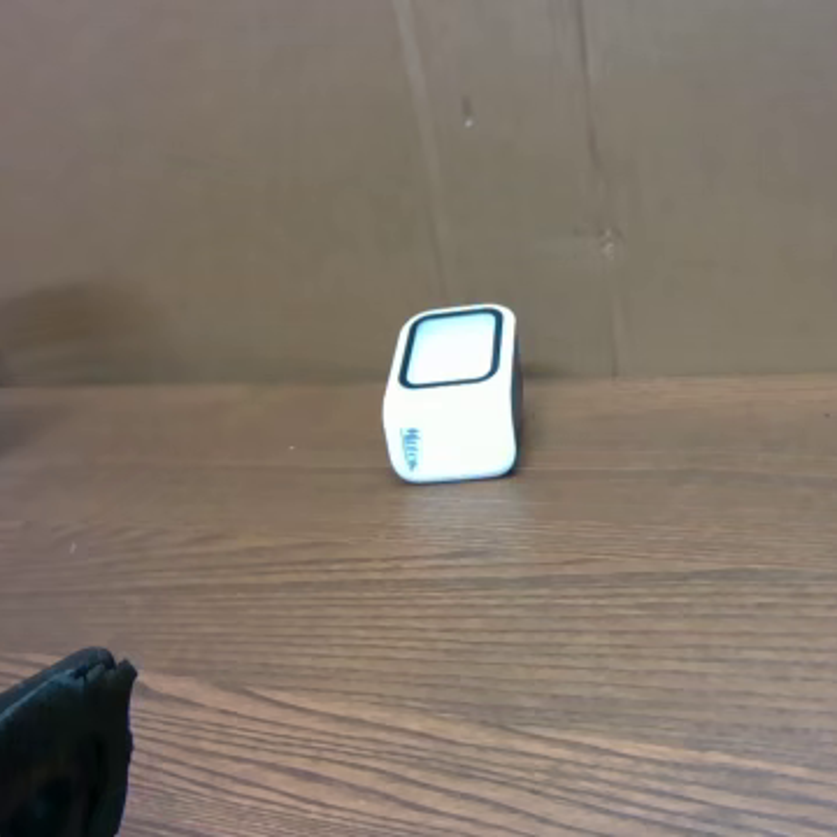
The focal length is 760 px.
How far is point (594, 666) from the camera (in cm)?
35.0
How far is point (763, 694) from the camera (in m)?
0.32
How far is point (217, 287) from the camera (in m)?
0.76
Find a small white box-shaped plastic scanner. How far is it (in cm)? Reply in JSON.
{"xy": [454, 384], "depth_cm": 51.8}
